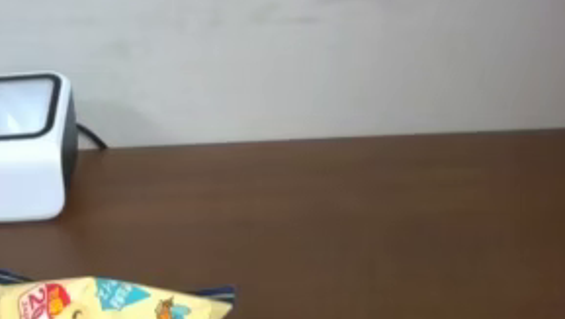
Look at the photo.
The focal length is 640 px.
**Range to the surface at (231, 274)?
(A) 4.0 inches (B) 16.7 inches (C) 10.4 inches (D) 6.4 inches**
(B) 16.7 inches

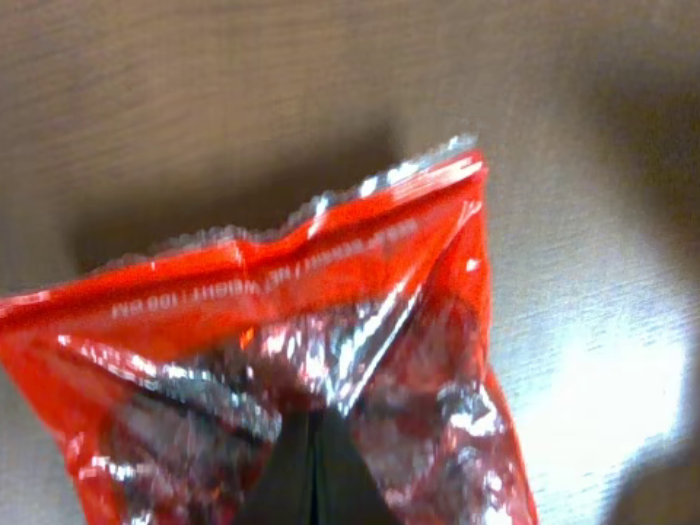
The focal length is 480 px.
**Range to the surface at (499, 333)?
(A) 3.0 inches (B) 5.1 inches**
(B) 5.1 inches

